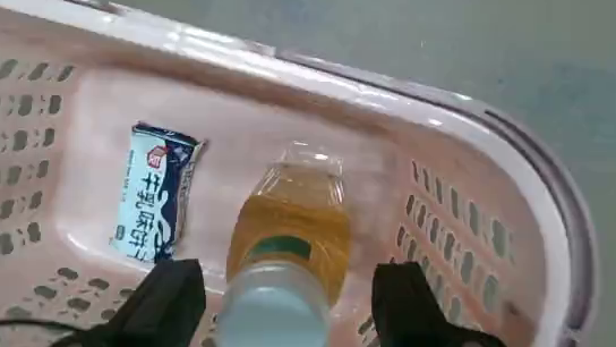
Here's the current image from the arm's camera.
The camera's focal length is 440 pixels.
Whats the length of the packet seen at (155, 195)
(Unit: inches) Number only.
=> 3.5
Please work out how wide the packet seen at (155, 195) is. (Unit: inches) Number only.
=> 1.7
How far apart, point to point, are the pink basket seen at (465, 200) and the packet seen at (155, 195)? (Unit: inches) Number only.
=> 7.7
